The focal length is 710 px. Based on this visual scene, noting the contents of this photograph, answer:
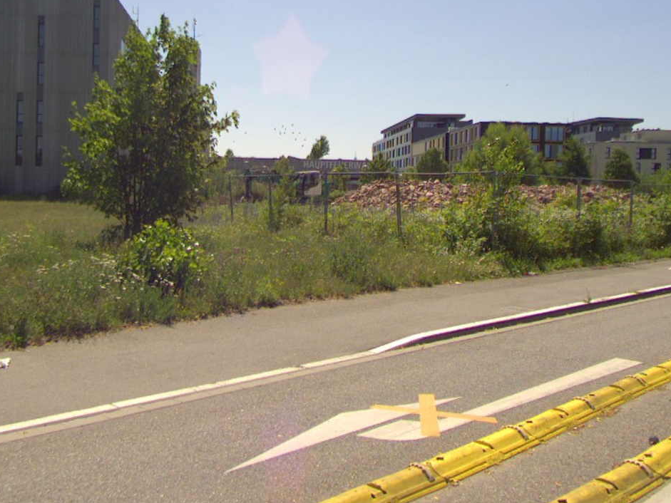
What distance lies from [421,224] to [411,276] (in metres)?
5.50

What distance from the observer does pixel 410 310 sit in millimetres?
9381

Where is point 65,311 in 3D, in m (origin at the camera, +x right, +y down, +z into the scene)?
(-2.83, 0.62, 7.19)

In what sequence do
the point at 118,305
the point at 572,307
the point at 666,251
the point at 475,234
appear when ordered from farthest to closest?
the point at 666,251, the point at 475,234, the point at 572,307, the point at 118,305

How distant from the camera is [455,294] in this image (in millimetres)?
10968

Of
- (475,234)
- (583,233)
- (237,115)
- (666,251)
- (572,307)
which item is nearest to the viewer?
(572,307)

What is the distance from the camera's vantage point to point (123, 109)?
48.9ft

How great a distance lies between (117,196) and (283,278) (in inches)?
286

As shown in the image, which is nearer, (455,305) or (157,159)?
(455,305)

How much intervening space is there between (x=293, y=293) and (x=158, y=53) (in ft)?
27.0

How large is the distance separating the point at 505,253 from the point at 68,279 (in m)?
8.81

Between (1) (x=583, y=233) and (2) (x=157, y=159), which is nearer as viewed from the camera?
(2) (x=157, y=159)

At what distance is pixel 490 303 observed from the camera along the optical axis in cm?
1021

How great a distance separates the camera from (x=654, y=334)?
28.9 feet

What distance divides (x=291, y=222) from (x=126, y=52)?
9.19 m

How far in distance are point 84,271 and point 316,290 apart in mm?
3409

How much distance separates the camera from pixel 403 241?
1693 centimetres

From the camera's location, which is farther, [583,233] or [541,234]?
[583,233]

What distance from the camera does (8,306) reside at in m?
7.10

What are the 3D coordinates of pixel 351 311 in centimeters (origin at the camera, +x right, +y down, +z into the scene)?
(17, 72, 913)

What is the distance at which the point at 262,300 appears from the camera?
932cm

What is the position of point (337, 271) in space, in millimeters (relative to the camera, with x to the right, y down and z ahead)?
(3, 292, 11138)

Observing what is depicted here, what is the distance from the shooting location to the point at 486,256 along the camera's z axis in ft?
46.3
